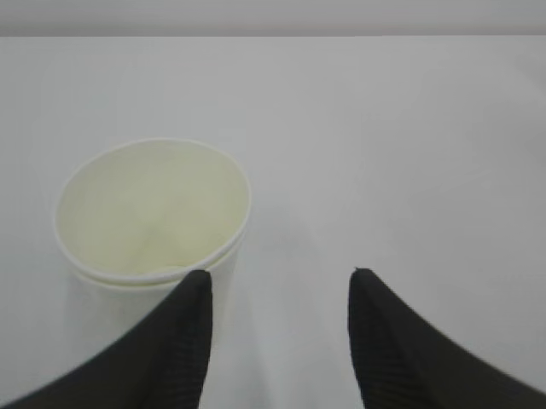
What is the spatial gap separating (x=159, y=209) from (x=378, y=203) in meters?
0.15

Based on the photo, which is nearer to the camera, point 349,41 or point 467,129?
point 467,129

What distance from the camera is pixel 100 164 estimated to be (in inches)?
6.59

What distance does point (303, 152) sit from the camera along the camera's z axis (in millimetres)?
321

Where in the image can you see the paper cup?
[154,221]

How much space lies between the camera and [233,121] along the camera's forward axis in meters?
0.34

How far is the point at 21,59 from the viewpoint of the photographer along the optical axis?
1.250 feet

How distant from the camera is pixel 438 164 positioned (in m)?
0.33

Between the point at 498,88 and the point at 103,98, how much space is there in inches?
15.24

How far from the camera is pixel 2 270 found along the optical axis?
8.46 inches

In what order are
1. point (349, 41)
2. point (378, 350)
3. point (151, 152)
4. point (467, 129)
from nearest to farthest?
point (378, 350)
point (151, 152)
point (467, 129)
point (349, 41)

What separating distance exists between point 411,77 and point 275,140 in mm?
198

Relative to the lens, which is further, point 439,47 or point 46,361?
point 439,47

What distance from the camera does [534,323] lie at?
0.23m

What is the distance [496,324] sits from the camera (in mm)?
221

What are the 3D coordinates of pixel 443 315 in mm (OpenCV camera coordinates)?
(89, 66, 222)

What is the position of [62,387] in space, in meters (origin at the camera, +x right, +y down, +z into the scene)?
(-0.033, 0.031, 0.066)

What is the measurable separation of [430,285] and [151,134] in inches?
8.63
